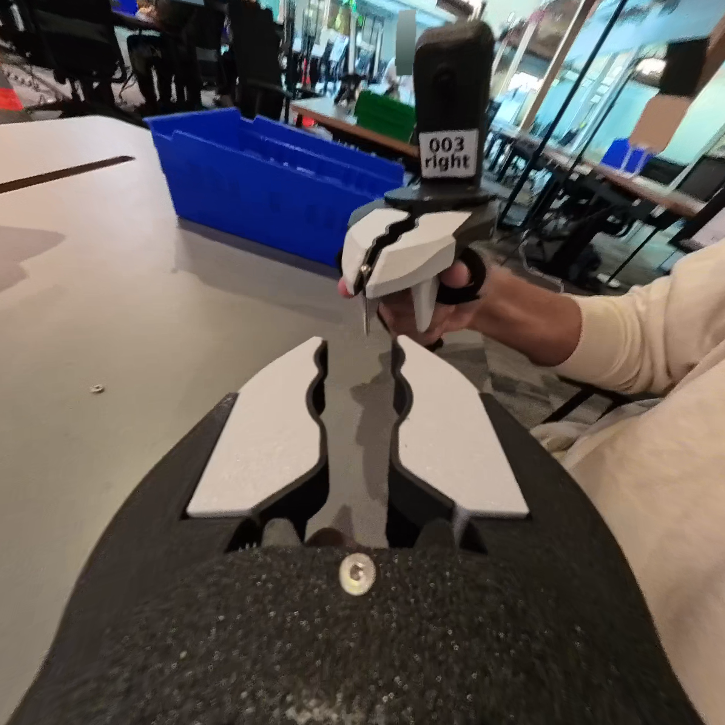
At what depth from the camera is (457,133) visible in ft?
0.655

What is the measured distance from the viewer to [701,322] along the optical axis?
303 mm

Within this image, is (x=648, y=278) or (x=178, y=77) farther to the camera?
(x=648, y=278)

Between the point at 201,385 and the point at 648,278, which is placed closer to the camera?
the point at 201,385

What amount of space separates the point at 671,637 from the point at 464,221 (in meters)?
0.321

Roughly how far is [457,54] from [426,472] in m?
0.223

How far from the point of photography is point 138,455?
190mm

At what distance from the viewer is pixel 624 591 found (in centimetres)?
5.0

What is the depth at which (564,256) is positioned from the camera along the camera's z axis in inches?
105.58

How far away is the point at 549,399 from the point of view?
4.970 ft

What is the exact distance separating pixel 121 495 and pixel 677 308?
50.4 cm

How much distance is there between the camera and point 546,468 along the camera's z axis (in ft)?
0.232

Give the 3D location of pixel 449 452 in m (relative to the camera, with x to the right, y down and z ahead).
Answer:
(0.021, 0.022, 0.075)

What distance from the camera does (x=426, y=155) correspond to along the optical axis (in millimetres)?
219

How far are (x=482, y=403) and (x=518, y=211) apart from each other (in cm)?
469.9

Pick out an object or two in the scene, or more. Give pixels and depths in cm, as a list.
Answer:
- grey table [157, 313]: 27.5 cm
- screw [366, 313]: 19.9 cm
- blue plastic bin [274, 196]: 35.2 cm

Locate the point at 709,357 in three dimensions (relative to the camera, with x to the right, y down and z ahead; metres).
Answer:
(0.331, -0.005, 0.290)

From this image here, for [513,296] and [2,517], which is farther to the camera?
[513,296]
